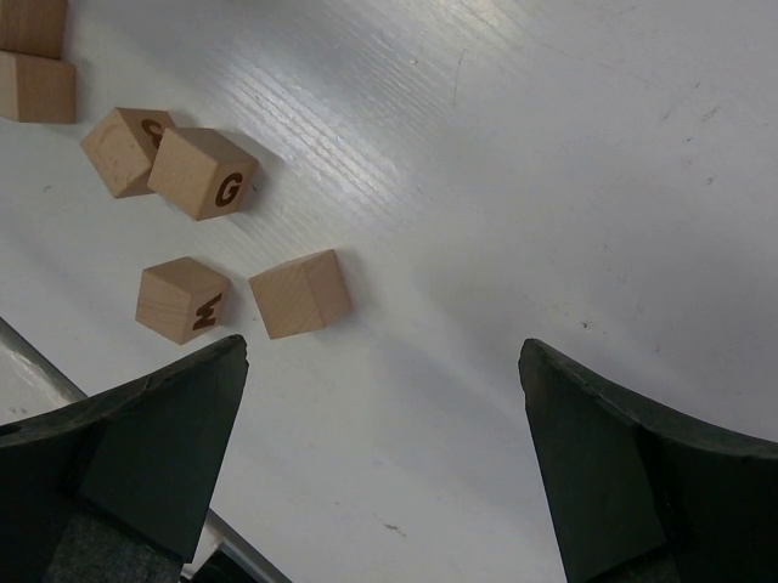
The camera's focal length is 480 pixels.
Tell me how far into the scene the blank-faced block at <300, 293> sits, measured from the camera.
203mm

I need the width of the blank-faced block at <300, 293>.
40mm

